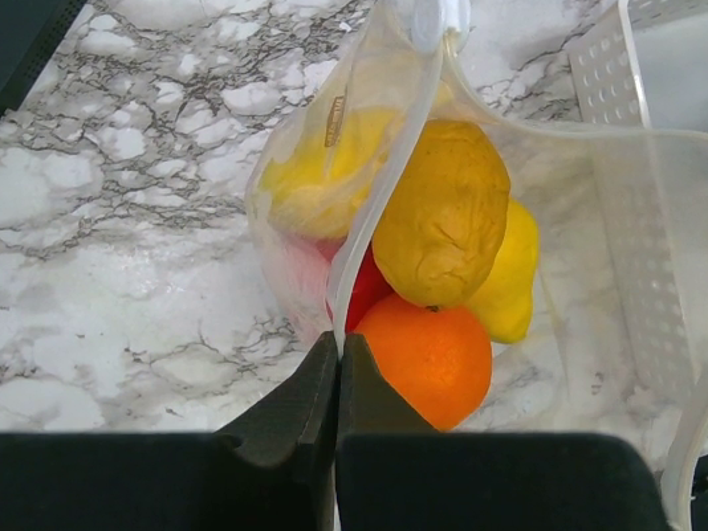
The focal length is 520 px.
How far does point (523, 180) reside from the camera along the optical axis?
1.276ft

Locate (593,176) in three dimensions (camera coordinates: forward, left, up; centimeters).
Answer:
(39.2, -18.3, 6.8)

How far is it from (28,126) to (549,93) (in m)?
0.371

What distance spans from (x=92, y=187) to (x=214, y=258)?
97mm

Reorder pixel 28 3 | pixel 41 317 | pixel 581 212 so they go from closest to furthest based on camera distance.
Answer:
pixel 28 3 → pixel 41 317 → pixel 581 212

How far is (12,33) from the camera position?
33.2cm

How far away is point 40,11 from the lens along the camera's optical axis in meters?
0.333

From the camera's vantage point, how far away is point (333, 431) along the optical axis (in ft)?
0.258

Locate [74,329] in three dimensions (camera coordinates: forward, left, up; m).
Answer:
(0.371, 0.198, -0.045)

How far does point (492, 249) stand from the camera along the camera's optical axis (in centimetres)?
21.9

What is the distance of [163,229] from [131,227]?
2.2 centimetres

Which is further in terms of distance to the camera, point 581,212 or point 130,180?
point 581,212

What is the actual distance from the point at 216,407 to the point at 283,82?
23.9 centimetres

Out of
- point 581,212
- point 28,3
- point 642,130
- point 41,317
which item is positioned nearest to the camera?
point 642,130

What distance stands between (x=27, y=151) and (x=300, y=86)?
193 millimetres

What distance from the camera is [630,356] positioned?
15.93 inches

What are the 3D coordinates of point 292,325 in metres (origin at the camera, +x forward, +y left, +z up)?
(0.351, 0.041, -0.040)

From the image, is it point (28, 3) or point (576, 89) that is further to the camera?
point (576, 89)

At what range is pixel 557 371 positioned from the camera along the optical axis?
0.401 meters

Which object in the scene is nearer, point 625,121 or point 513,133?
point 625,121

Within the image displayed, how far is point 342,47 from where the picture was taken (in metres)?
0.372

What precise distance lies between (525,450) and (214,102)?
37.5 cm

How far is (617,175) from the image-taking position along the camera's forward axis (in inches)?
14.05
